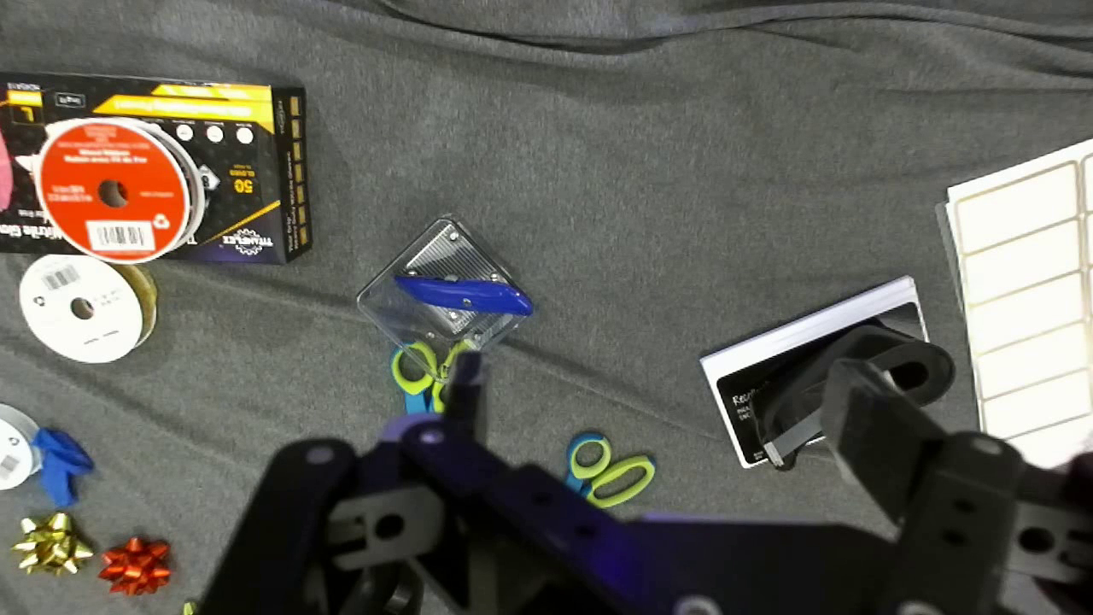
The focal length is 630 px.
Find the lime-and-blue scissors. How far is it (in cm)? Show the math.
Pixel: (586, 477)
Edges: (567, 455), (642, 490)
Span in the image = sqrt((642 - 567)^2 + (490 - 455)^2) = 83 px
Actual span: about 8.4 cm
Depth = focal length * actual span / span in the image = 630 * 8.4 / 83 = 63.8 cm
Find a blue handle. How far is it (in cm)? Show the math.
Pixel: (476, 295)
Edges: (399, 287), (530, 301)
Span in the image = sqrt((530 - 399)^2 + (301 - 287)^2) = 132 px
Actual span: about 11.3 cm
Depth = focal length * actual span / span in the image = 630 * 11.3 / 132 = 53.9 cm
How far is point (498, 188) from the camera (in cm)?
52.4
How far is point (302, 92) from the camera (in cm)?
49.2
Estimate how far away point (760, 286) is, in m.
0.553
